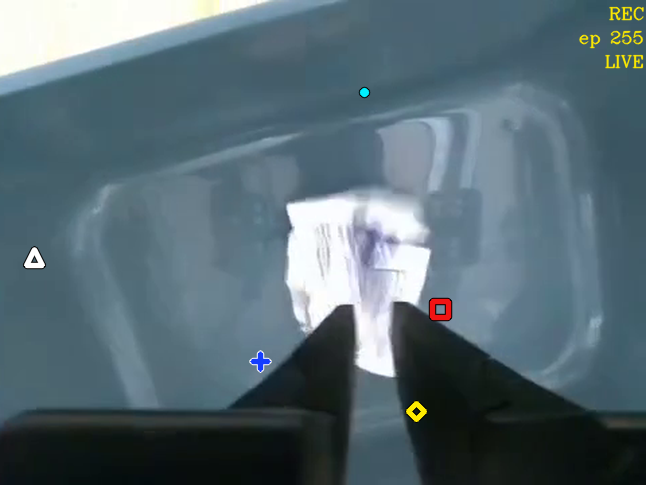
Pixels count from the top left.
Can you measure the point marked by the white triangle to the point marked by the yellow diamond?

Just about 4.8 inches.

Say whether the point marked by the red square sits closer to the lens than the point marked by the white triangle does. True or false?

False.

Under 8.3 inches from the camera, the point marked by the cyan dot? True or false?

True.

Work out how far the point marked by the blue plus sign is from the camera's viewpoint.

It's 6.3 inches away.

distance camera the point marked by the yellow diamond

3.3 inches, roughly.

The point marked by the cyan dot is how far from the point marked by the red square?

roughly 3.1 inches

